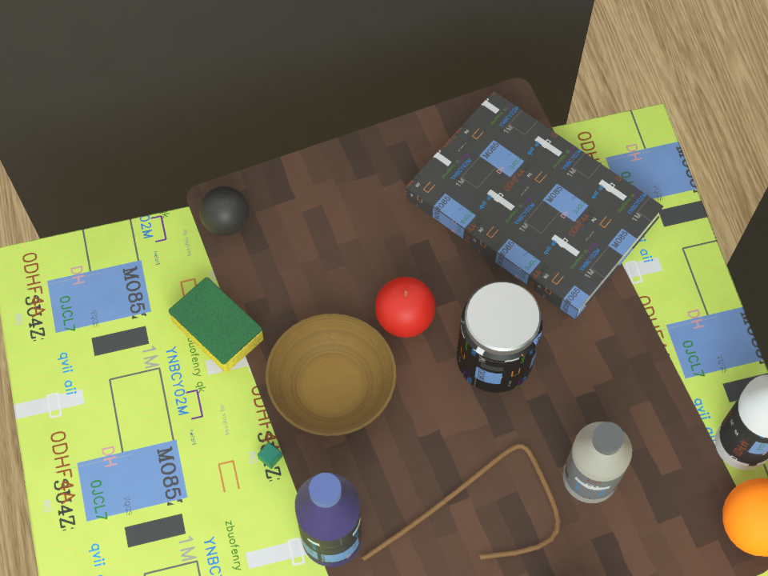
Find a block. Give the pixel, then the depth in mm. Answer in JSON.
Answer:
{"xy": [270, 455], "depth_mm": 1475}

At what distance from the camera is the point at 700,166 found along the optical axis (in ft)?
8.230

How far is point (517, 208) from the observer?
158.6 centimetres

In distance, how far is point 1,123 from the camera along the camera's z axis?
1.815 m

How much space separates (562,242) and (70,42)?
0.648 metres

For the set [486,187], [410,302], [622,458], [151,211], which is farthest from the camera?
[151,211]

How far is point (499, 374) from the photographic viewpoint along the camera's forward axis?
146.5cm

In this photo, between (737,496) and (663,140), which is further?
(663,140)

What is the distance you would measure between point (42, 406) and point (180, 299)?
7.45 inches

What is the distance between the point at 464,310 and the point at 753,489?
1.130 feet

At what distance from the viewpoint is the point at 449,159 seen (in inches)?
63.50

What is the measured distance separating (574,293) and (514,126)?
0.733ft

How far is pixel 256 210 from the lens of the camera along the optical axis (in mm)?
1616

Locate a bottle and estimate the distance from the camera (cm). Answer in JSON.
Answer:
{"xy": [597, 462], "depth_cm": 137.7}

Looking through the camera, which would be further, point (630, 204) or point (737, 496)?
point (630, 204)

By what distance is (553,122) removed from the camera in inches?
85.68

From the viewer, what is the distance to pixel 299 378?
1525 millimetres

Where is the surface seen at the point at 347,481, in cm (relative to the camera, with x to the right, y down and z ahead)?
(-3.5, 18.7, 134.7)

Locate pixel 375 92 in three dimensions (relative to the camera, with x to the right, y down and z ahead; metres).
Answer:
(-0.012, -0.277, 1.971)
